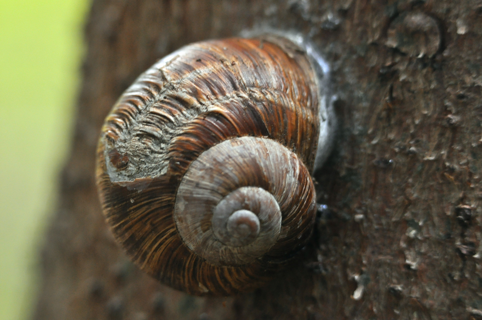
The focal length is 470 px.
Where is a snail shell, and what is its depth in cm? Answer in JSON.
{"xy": [214, 163], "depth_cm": 6.5}
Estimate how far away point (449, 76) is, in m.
0.07
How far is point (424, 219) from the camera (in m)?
0.08
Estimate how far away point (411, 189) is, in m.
0.08
